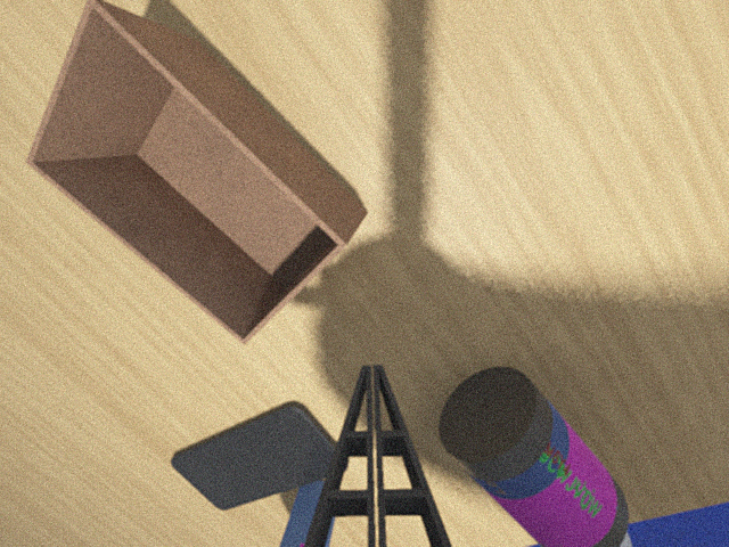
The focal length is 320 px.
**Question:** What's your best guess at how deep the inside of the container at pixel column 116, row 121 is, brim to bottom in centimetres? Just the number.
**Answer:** 5.5

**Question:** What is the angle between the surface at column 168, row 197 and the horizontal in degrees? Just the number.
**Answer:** 90

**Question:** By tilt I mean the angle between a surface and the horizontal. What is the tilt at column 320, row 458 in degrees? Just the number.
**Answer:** 0

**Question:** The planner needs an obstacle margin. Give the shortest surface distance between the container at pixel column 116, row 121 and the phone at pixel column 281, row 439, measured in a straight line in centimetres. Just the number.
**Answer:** 9.1

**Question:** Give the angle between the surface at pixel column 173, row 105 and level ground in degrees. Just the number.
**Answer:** 1

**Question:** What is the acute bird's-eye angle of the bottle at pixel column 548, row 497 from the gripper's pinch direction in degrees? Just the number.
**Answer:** 50

